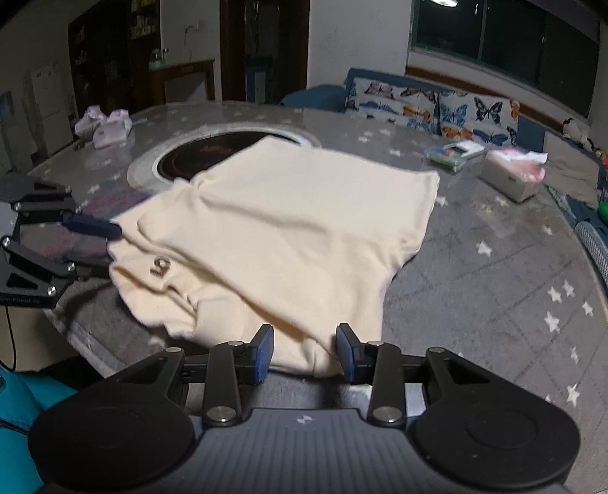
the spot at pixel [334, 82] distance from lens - 1914mm.
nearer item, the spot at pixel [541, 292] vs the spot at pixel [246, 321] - The spot at pixel [246, 321].
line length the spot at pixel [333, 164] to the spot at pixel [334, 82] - 2036mm.
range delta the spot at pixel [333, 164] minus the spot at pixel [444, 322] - 177mm.
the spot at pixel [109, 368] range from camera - 152mm.
